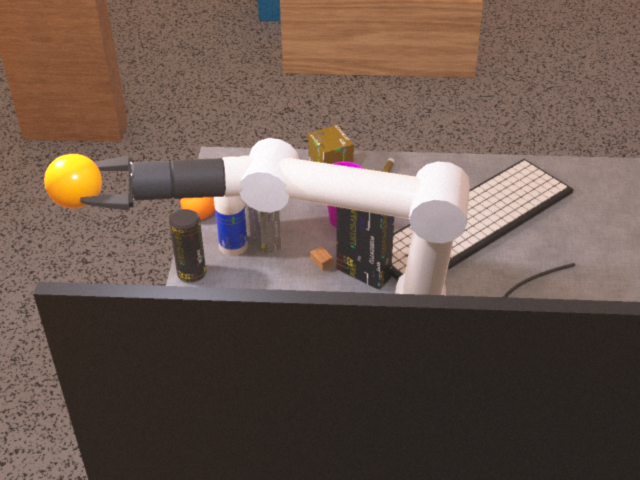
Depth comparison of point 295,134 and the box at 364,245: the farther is point 295,134.
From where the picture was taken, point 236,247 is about one hundred seventy-seven centimetres away.
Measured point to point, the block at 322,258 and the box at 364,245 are eleven centimetres apart.
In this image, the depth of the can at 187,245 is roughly one hundred sixty-seven centimetres.
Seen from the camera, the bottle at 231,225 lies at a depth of one hundred seventy-four centimetres.
